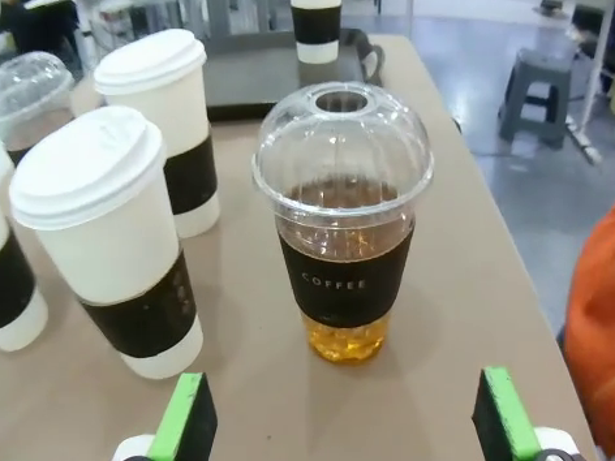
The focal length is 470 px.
Determine whether the point at column 318, row 113 is positioned farther from the camera than the point at column 521, row 300.
No.

Depth of the point at column 78, row 429 from the viewer?
~27.9 centimetres.

How far into the scene is the point at column 538, row 169, counting from the camera?
~194.5 centimetres.

the depth at the point at column 564, row 267?
~149.4 centimetres.

The point at column 368, row 188 is how far from the camera?
~20.5 centimetres.

